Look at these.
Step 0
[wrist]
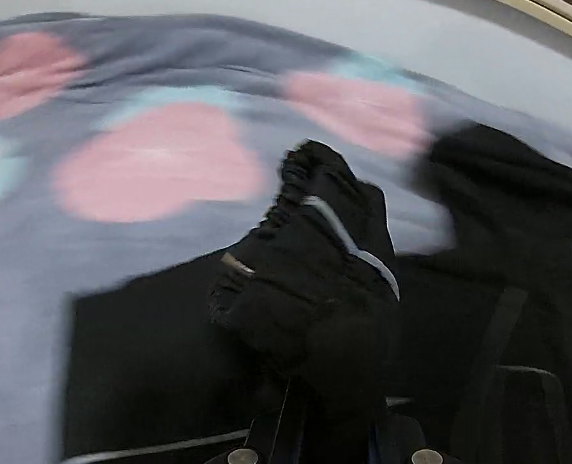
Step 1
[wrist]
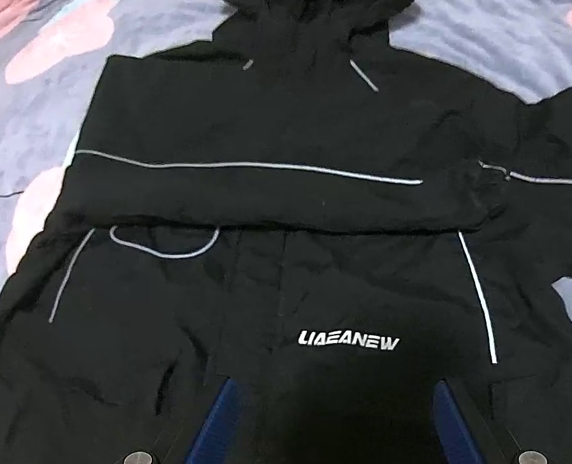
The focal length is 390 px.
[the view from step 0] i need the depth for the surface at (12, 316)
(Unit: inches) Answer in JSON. {"estimate_in": 10.5}
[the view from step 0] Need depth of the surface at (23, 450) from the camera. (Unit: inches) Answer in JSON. {"estimate_in": 7.9}
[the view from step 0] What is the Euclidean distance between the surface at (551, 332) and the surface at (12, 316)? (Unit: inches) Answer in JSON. {"estimate_in": 19.4}
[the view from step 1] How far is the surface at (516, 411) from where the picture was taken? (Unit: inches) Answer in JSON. {"estimate_in": 9.1}
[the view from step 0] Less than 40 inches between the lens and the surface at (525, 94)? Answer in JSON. {"estimate": true}
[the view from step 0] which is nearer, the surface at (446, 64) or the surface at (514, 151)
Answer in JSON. {"estimate": "surface at (514, 151)"}
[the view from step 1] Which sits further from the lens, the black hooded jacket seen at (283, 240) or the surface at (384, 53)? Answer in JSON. {"estimate": "surface at (384, 53)"}
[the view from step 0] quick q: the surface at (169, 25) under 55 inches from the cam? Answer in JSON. {"estimate": true}
